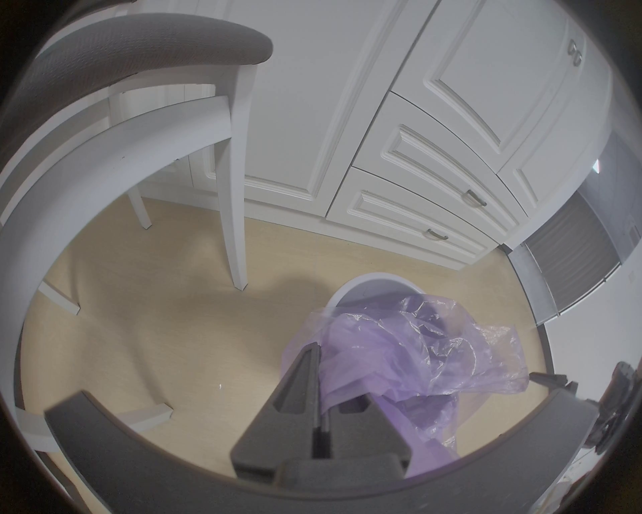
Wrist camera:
Report the depth value at point (256, 142). Round it. Spell it out.
thirty-three centimetres

Report the depth value at point (355, 274). Round it. Spell it out.
fifty-five centimetres

Report the depth value at point (304, 218). Round it. Spell it out.
fifty-three centimetres

Report the depth value at point (358, 128). Round it. Spell it out.
thirty centimetres

Report the depth value at point (290, 288). Round it. Spell it out.
forty-five centimetres

Report the depth value at point (277, 117). Round it. Spell it out.
twenty-nine centimetres

Now find how far point (277, 117) is from point (304, 218). Round it. Spell it out.
twenty-nine centimetres

